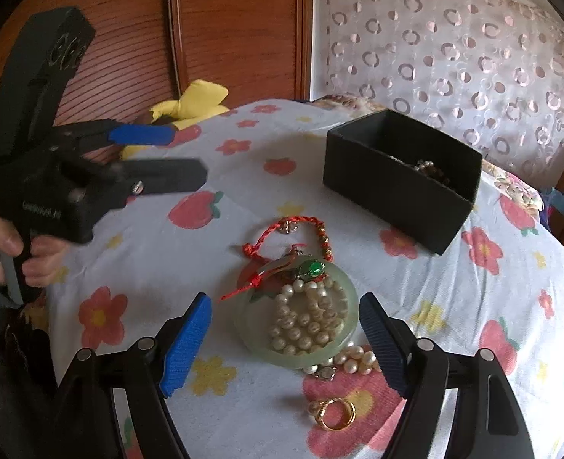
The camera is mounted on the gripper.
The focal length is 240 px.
Question: Hey, which is nearer the camera, the surface at (141, 215) or the surface at (213, 392)?
Answer: The nearer one is the surface at (213, 392).

Question: The surface at (269, 210) is how far from the surface at (258, 413)?
Answer: About 15.0 cm, straight-line.

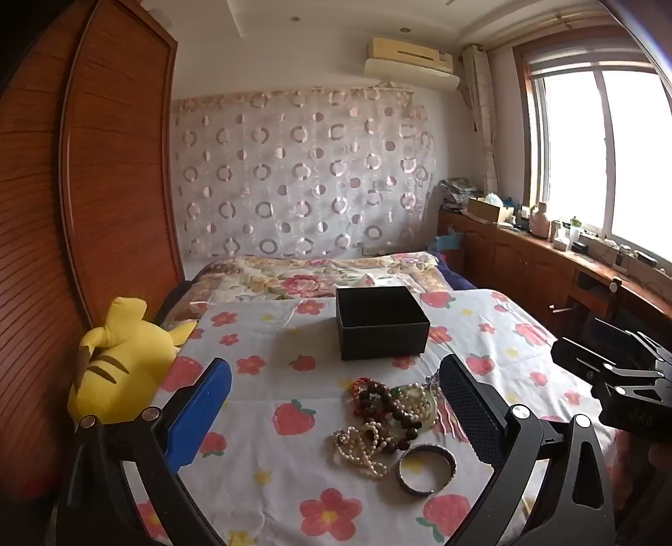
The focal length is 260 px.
Question: Hey, which is nearer the camera, the surface at (245, 456) or the surface at (480, 98)?
Answer: The nearer one is the surface at (245, 456).

Question: The surface at (141, 176) is how far from the surface at (408, 94)?
Answer: About 214.7 cm, straight-line.

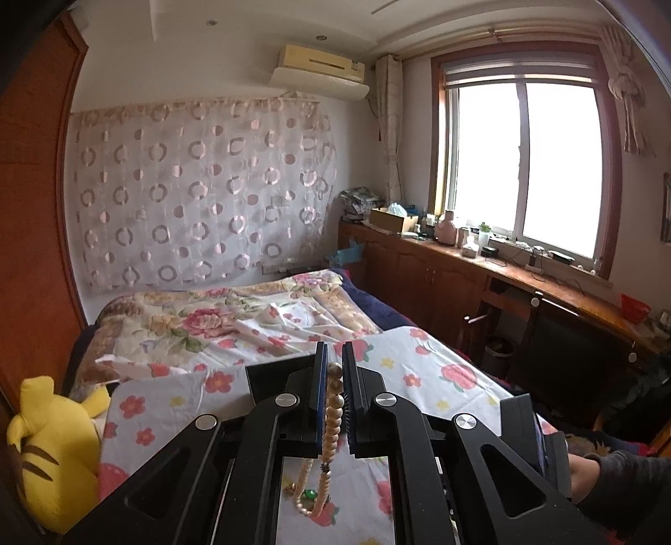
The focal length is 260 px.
Question: Hey, which is nearer the camera, the surface at (419, 393) or the surface at (418, 151)?
Answer: The nearer one is the surface at (419, 393).

Question: The surface at (199, 308) is how far from the surface at (418, 151)?
Answer: About 202.9 cm, straight-line.

